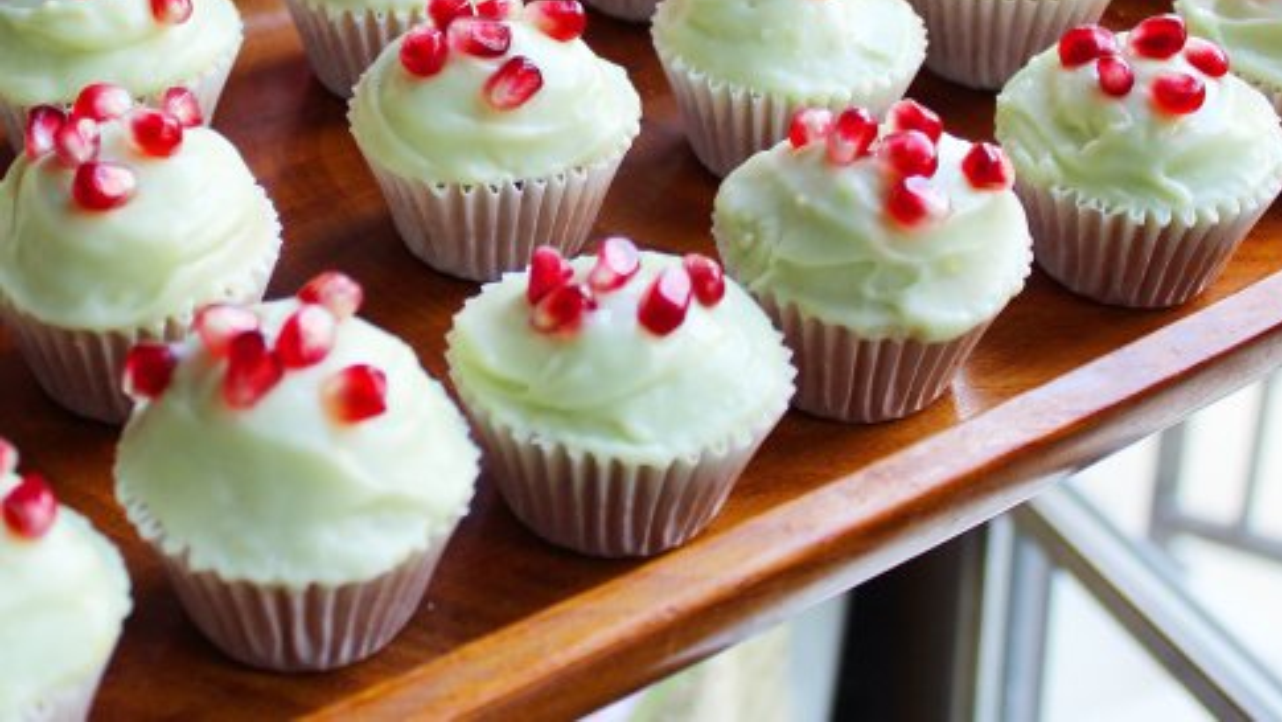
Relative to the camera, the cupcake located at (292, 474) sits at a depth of 62.6 centimeters.
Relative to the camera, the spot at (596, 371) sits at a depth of 66.0 centimeters.
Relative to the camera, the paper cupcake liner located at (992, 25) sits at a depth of 80.3 centimeters.
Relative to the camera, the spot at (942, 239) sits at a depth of 69.4 centimeters.
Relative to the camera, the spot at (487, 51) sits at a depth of 73.7 centimeters.
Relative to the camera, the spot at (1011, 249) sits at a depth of 70.2 centimeters.
